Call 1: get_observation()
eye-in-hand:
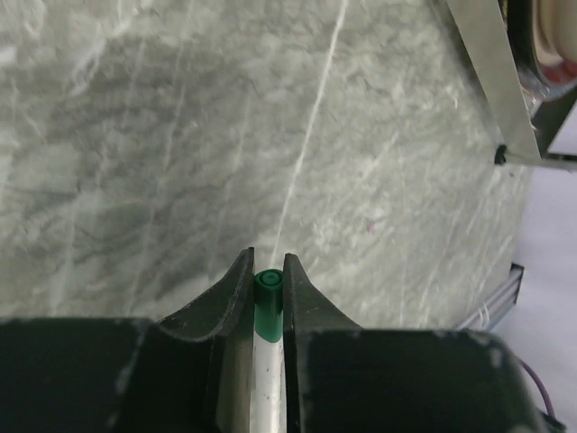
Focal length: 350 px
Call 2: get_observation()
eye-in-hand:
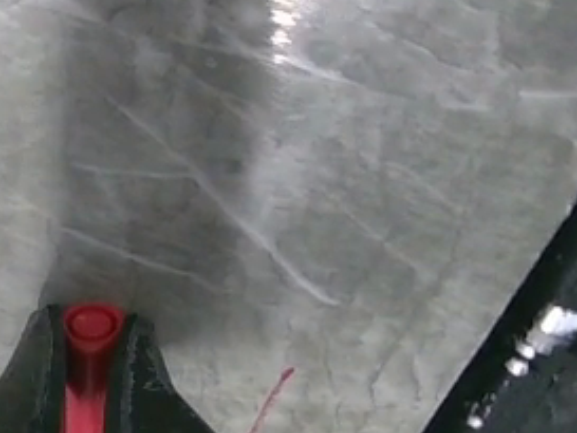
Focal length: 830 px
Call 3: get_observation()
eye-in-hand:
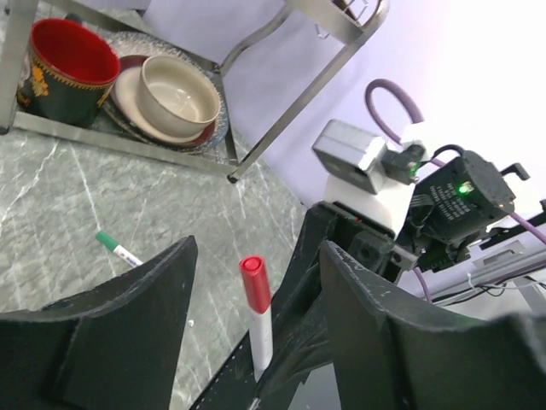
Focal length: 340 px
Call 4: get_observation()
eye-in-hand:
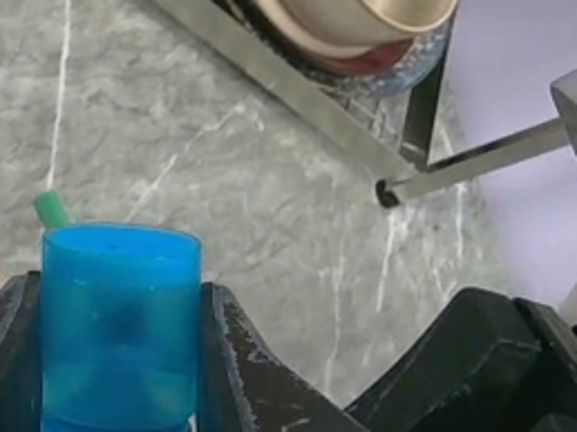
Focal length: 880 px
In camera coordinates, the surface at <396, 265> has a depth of 26.1 in.
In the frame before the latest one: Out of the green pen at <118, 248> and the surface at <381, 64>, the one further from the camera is the surface at <381, 64>.
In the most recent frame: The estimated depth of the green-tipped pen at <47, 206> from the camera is 17.4 in.
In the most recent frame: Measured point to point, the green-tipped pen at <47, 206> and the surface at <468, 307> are 12.1 in apart.
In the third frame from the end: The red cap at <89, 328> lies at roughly 5.1 in from the camera.
